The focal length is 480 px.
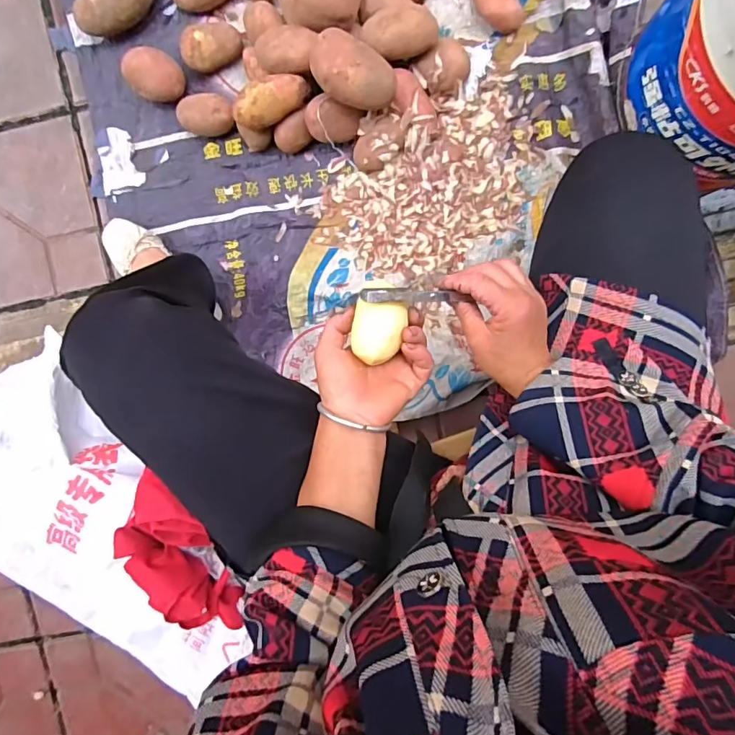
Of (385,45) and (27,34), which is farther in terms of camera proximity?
(27,34)

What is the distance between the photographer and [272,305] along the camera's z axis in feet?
2.59

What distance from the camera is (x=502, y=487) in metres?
0.39

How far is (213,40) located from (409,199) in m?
0.39

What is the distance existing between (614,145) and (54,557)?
1.04m

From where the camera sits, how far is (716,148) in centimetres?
57.1

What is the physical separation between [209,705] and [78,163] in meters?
0.85

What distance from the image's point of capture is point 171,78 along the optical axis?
0.74m

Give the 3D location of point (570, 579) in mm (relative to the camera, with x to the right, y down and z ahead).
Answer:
(97, 101, 226)

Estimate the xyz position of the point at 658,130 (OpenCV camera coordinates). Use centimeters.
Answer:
(37.9, -30.8, 61.1)

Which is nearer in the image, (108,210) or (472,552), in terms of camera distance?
(472,552)

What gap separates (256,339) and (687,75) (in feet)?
2.20

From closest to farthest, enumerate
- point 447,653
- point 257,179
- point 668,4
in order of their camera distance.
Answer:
point 447,653 → point 668,4 → point 257,179

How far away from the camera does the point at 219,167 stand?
2.613 ft

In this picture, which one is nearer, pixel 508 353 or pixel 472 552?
pixel 472 552

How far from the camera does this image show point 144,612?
836mm

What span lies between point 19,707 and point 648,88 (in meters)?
1.45

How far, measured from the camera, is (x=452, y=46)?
70.2 cm

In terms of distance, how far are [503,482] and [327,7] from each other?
0.68 meters

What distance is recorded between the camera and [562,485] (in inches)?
14.71

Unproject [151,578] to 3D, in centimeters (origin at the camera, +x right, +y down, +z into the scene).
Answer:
(-33.0, 32.3, 73.8)

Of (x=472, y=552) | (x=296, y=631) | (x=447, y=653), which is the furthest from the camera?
(x=296, y=631)

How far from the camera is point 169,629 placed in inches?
32.26
